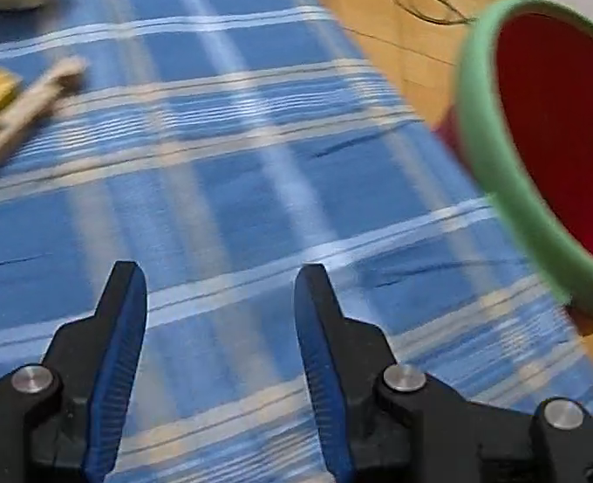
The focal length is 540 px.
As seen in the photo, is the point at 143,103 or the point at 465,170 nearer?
the point at 143,103

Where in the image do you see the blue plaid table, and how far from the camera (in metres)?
[200, 120], 0.238 metres

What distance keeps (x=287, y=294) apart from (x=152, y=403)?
0.07m

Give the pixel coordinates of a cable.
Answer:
[426,0]

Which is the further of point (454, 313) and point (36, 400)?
point (454, 313)

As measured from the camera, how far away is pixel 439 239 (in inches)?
9.49

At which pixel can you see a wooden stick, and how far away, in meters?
(30, 112), 0.202 meters

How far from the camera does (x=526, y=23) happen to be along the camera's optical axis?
1.121 ft

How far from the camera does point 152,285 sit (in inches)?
7.59

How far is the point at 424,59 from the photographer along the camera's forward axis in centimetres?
126.5

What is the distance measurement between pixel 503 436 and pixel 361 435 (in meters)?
0.02

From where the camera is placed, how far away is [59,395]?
75 mm

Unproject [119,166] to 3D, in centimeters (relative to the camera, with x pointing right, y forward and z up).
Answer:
(-7.3, 21.3, 3.0)

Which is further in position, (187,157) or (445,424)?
(187,157)

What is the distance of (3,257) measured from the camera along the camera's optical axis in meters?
0.18

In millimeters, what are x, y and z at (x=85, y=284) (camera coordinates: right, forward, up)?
(-76, 185, -17)

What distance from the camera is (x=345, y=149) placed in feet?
0.83

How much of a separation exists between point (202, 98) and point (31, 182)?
0.299 feet

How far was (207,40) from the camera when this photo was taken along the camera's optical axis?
26.8 centimetres

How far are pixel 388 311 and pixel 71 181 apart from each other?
0.455ft
